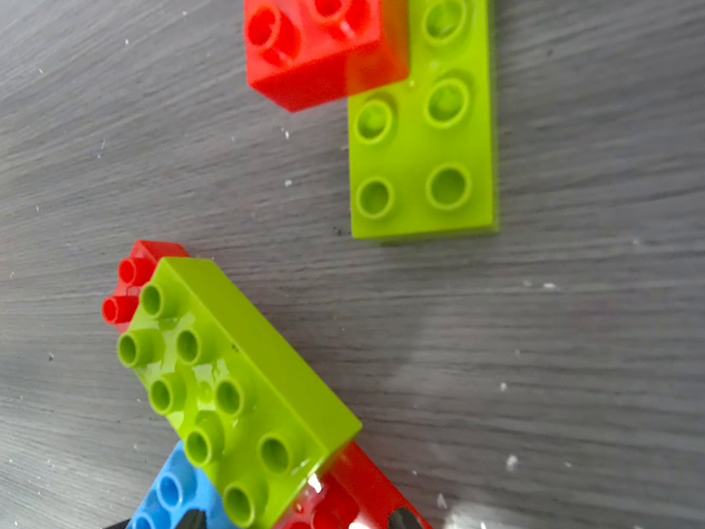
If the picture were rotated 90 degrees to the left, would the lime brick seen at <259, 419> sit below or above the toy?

Below.

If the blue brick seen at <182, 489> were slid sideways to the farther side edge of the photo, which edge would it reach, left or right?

Right.

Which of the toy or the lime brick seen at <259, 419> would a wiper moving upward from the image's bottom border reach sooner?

The lime brick.

